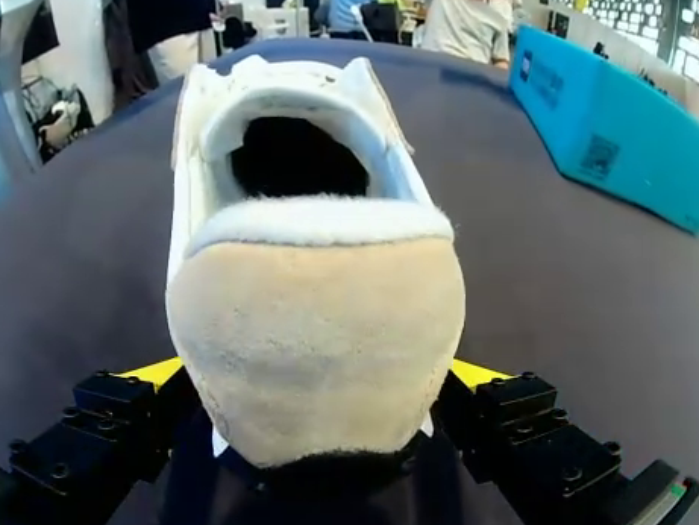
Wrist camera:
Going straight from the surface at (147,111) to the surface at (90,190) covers 21 centimetres.
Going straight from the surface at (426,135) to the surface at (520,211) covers 14 centimetres.
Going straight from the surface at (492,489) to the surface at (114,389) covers 15 centimetres.
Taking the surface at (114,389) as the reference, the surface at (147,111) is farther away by 30 centimetres.
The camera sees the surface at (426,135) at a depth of 32 centimetres.
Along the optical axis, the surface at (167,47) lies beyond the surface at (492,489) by 77 centimetres.
